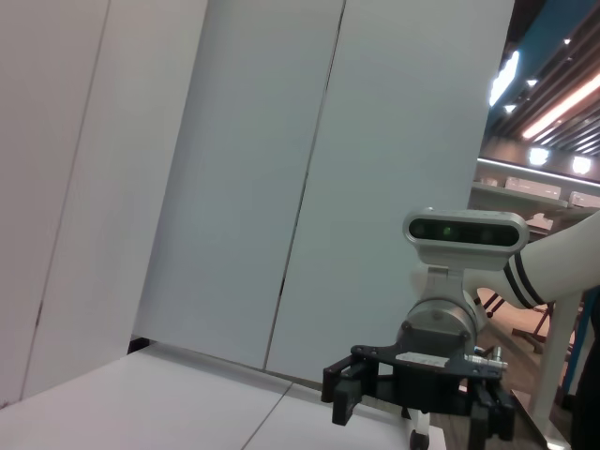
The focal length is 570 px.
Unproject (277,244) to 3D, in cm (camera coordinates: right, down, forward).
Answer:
(-3.7, 3.9, 133.2)

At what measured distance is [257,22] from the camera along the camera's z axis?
51.97 inches

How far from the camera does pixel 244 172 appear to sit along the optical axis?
134.3 centimetres

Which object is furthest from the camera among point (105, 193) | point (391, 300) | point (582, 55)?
point (582, 55)

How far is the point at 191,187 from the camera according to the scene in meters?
1.376

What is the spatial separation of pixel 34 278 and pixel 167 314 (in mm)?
480

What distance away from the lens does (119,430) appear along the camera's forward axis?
99.5cm

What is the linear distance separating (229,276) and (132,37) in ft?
1.888

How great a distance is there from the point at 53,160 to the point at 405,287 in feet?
2.495

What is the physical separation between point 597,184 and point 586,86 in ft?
4.656

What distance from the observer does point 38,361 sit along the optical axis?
3.431 feet

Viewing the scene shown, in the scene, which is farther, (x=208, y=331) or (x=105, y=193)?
(x=208, y=331)

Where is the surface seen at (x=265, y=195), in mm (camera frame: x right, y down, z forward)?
(-65, -75, 1334)

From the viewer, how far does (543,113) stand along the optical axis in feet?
22.006

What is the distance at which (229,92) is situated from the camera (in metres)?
1.341

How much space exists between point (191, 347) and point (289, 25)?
0.798m

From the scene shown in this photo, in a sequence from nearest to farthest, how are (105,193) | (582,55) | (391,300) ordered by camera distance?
1. (105,193)
2. (391,300)
3. (582,55)

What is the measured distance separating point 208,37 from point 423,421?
98.3 cm

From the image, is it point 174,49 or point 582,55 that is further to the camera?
point 582,55

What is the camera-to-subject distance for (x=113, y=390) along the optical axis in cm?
116.1

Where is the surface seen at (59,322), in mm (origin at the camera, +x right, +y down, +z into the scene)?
(-437, 178, 1075)

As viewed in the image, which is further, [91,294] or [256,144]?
[256,144]

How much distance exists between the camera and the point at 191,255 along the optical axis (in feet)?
4.552
